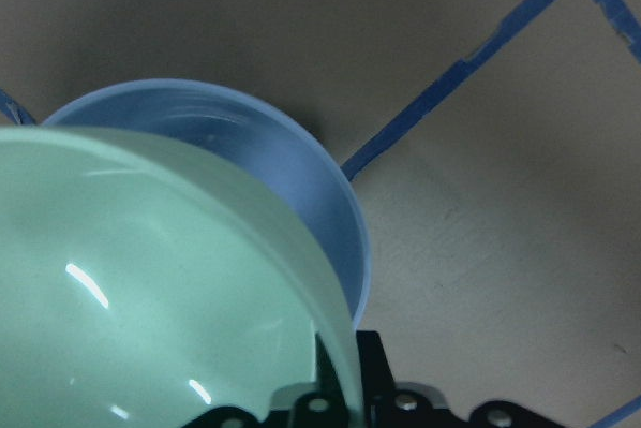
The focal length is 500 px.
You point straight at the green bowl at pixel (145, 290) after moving 0.076 metres left and 0.012 metres up.
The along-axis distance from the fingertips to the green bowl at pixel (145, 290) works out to 0.034 metres.
